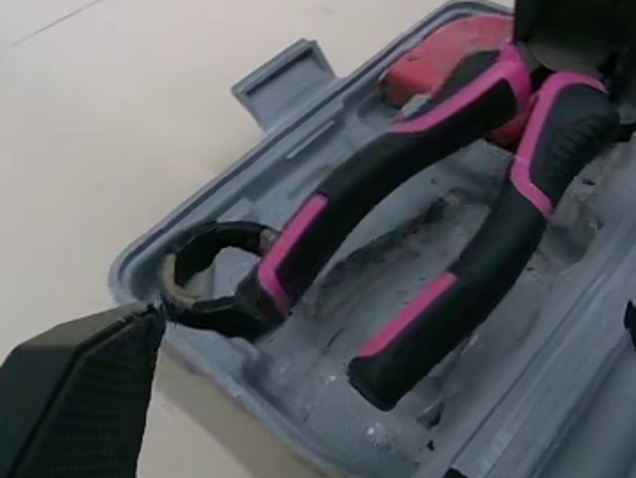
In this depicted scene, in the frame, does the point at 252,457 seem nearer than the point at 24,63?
Yes

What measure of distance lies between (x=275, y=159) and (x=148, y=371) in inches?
6.35

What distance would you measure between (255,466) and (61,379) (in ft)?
0.409

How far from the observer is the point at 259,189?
0.249m

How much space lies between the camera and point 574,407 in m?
0.176

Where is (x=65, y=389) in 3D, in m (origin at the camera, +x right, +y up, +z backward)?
(-0.025, -0.015, -0.069)

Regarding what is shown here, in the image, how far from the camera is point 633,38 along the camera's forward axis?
18.5 cm

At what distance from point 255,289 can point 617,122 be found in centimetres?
10.3

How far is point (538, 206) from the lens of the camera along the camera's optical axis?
0.161 meters

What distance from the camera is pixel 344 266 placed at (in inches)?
8.73

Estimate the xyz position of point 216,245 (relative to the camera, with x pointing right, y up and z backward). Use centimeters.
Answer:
(-3.4, -0.3, -23.5)

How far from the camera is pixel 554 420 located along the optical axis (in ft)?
0.568

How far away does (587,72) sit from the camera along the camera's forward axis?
18.5 cm

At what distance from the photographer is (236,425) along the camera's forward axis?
0.194m

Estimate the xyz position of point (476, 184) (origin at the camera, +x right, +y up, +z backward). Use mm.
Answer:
(54, 18, -240)

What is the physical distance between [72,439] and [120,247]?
7.45 inches

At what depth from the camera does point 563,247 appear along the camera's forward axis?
0.218m

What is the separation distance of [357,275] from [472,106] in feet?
0.207

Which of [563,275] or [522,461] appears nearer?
[522,461]

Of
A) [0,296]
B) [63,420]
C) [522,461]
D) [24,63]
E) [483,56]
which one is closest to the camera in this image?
[63,420]

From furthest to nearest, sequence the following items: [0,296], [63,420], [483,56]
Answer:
1. [0,296]
2. [483,56]
3. [63,420]

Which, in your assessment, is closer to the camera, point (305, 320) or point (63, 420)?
point (63, 420)

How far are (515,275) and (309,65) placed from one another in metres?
0.144
